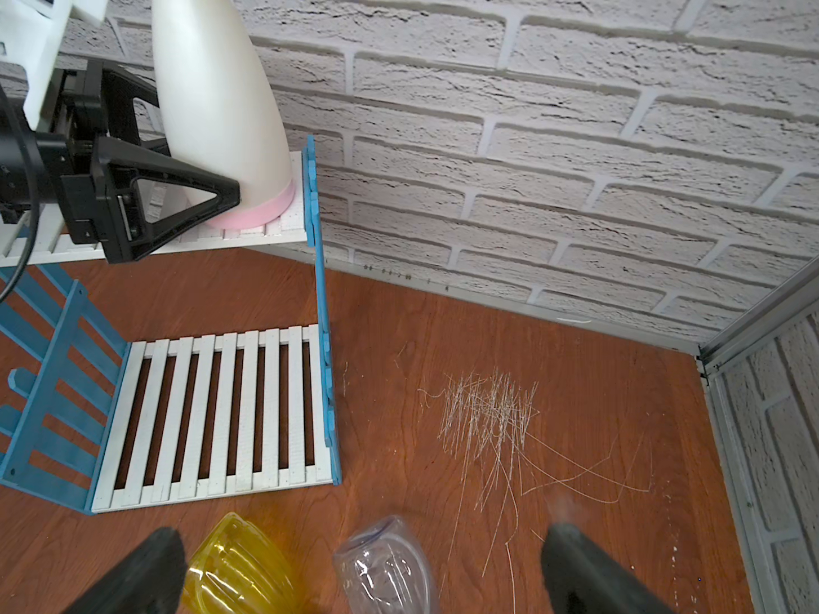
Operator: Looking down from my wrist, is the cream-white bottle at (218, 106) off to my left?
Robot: Yep
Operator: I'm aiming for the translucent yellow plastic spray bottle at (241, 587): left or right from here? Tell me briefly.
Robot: The translucent yellow plastic spray bottle at (241, 587)? left.
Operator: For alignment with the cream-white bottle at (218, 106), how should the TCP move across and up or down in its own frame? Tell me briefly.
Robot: Shift 95 mm left and 99 mm up.
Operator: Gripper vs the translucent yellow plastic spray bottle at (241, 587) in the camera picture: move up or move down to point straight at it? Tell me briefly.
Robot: Down, as the camera sees it.
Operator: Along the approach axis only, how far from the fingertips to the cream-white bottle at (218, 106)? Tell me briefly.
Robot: Roughly 209 mm ahead of the tips.
